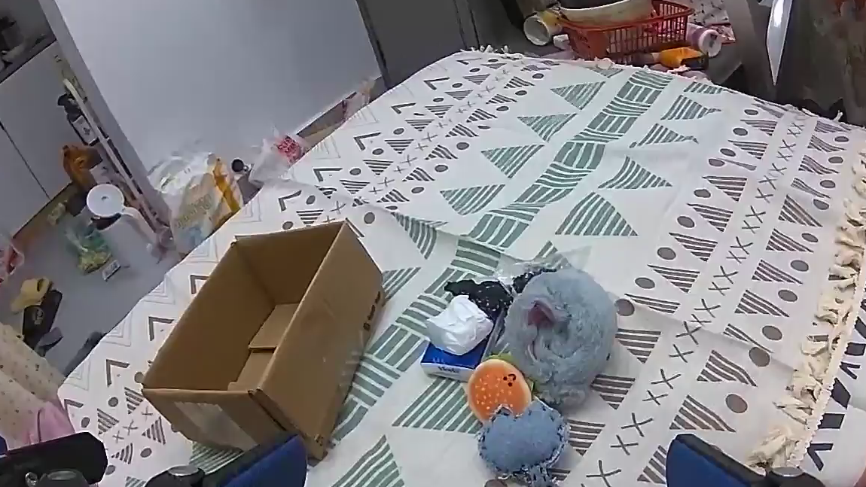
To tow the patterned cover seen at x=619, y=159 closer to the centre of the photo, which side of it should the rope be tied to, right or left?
left

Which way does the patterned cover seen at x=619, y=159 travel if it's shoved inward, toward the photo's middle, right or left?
left

